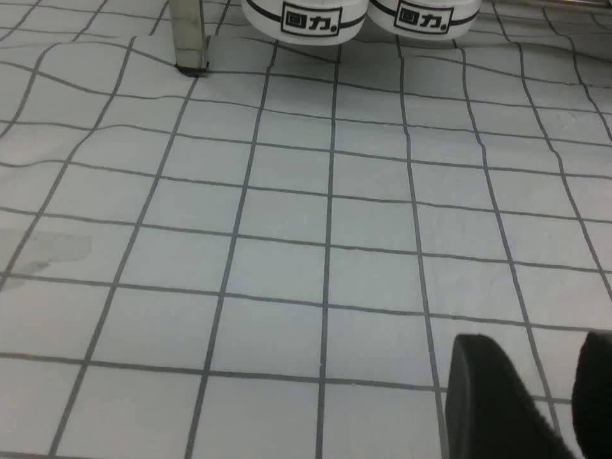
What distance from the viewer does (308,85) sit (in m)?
0.359

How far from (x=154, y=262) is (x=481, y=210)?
160 mm

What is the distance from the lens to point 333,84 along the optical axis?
36.4 centimetres

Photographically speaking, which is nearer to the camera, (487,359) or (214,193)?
(487,359)

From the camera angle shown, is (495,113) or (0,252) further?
(495,113)

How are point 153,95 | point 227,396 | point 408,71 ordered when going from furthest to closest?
point 408,71
point 153,95
point 227,396

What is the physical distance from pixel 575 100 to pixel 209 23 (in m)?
0.250

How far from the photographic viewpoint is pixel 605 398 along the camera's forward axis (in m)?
0.106

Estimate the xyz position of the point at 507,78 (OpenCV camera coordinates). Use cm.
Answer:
(13.8, -10.3, 39.4)

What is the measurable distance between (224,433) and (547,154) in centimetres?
24.4

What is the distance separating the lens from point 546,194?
30.2cm

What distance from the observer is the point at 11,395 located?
0.630ft

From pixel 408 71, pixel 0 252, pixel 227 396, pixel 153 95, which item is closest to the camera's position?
pixel 227 396

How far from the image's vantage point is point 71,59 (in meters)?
0.345

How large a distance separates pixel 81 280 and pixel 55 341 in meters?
0.030

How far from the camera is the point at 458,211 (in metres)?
0.286

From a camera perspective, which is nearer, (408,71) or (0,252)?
(0,252)

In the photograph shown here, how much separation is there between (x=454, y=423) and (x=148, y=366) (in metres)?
0.129

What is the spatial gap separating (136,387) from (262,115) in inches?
7.12

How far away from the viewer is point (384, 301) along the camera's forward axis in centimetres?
23.7

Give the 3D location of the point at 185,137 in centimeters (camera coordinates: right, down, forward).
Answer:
(-6.4, -4.9, 30.7)

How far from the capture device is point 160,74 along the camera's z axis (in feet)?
1.141

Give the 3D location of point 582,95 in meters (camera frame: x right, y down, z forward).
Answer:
(0.185, -0.089, 0.385)
